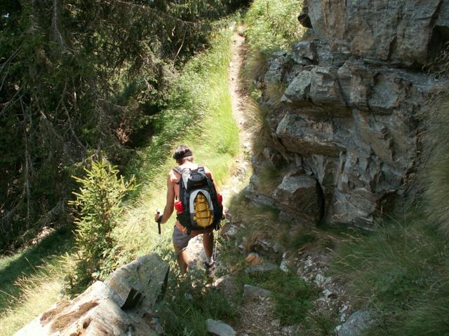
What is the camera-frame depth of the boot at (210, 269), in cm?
515.0
